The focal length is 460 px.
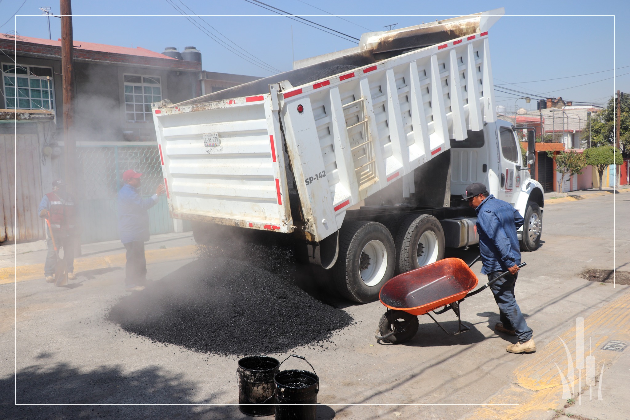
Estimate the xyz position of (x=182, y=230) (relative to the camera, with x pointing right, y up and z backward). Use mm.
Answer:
(-3186, -481, -11086)

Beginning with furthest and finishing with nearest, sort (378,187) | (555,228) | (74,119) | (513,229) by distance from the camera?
(555,228)
(74,119)
(378,187)
(513,229)

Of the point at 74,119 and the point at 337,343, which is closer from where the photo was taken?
the point at 337,343

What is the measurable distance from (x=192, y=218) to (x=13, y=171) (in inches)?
224

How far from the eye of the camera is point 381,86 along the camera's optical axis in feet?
19.4

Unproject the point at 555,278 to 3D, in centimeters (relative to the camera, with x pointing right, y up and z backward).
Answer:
(375, -106, -719)

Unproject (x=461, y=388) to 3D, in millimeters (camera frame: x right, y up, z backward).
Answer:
(1189, -1450, -3738)

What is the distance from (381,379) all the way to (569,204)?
1878 cm

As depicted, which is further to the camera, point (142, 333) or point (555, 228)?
point (555, 228)

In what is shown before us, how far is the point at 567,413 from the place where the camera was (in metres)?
3.23

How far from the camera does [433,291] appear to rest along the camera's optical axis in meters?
5.07

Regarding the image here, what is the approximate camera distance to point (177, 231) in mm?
11070

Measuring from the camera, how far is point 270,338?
4637 millimetres

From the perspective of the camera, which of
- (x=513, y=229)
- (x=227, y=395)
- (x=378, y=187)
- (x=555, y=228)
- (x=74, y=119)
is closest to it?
(x=227, y=395)

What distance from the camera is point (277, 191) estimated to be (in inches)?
195

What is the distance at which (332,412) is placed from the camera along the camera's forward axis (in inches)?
134

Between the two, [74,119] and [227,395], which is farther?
[74,119]

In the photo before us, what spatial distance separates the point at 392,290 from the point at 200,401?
220cm

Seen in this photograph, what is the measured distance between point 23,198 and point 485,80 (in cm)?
941

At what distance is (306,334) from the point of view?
479 cm

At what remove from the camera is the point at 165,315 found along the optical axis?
202 inches

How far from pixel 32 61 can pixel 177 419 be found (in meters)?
13.2

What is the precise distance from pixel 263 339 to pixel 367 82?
3226 mm
